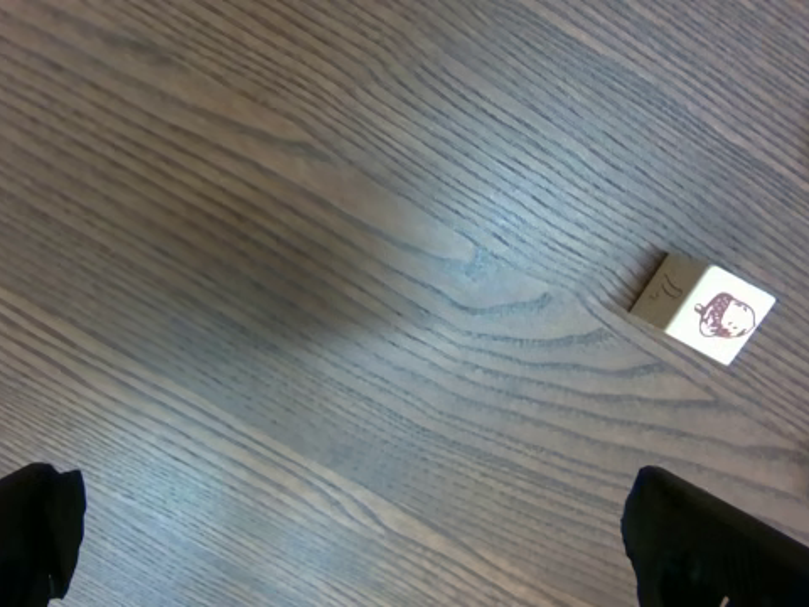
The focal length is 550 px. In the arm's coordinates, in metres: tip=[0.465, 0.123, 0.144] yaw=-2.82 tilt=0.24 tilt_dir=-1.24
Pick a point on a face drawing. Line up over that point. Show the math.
Face drawing: pixel (728, 319)
Spot straight below the gripper: (332, 310)
Offset right in the image ≈ 0.151 m
Offset up in the image ≈ 0.005 m
Image right, in the arm's axes = (cos(yaw), sin(yaw)) = (cos(-2.82), sin(-2.82)) = (-0.949, -0.316)
Image up, in the arm's axes = (-sin(yaw), cos(yaw)) = (0.316, -0.949)
Move = offset right × image right + offset up × image up = 0.151 × (-0.949, -0.316) + 0.005 × (0.316, -0.949) = (-0.142, -0.052) m
Target = tip + move = (0.465, 0.123) + (-0.142, -0.052) = (0.323, 0.071) m
Distance to move = √((-0.142)² + (-0.052)²) = 0.151 m
Lined up already (within 0.02 m)? 0.151 ≥ 0.02, so no
